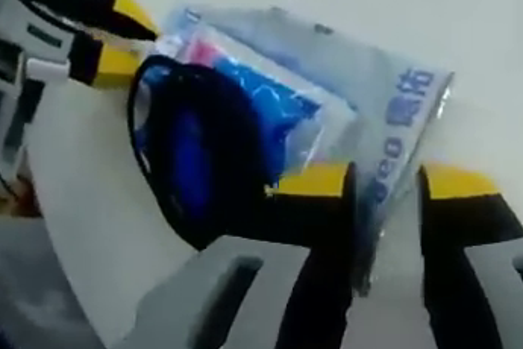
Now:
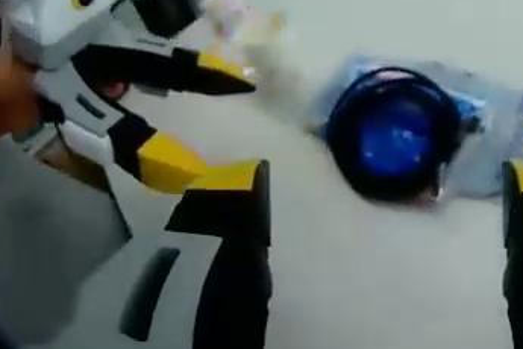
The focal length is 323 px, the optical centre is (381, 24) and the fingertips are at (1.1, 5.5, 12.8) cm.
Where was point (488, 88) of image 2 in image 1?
[360, 60]
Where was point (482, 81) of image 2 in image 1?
[349, 44]
